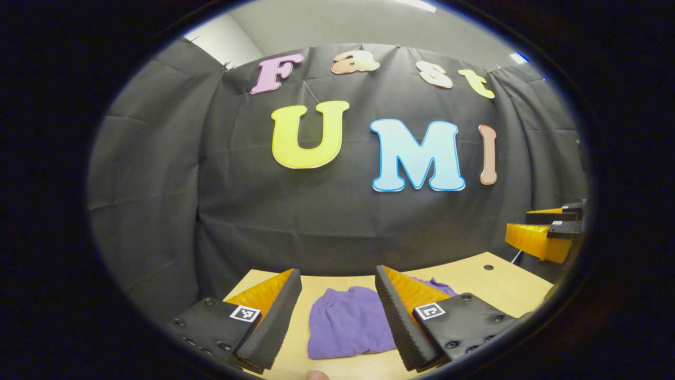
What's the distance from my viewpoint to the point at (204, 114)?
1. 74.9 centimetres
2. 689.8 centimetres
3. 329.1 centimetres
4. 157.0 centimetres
1
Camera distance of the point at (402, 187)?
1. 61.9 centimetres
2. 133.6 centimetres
1
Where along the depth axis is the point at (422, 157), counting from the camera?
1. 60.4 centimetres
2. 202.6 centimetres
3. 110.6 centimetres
1
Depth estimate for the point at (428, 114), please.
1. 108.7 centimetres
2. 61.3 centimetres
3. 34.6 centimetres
2
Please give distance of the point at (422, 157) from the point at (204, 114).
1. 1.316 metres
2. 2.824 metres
1
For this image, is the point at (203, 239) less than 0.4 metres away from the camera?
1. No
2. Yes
1
